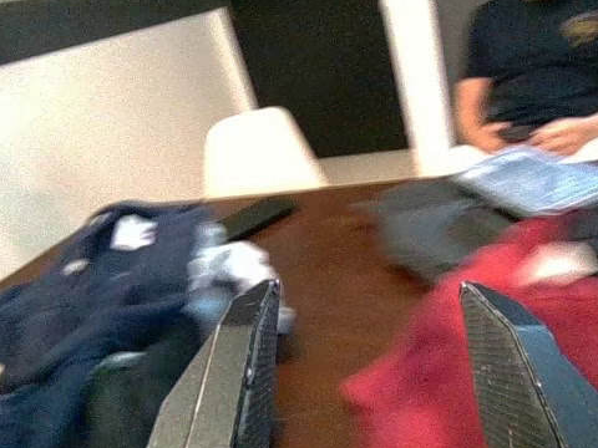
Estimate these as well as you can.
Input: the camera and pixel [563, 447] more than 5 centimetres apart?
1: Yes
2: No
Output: 1
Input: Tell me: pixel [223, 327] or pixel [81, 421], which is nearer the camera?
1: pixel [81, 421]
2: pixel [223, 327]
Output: 2
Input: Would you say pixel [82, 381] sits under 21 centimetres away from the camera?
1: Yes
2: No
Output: 2
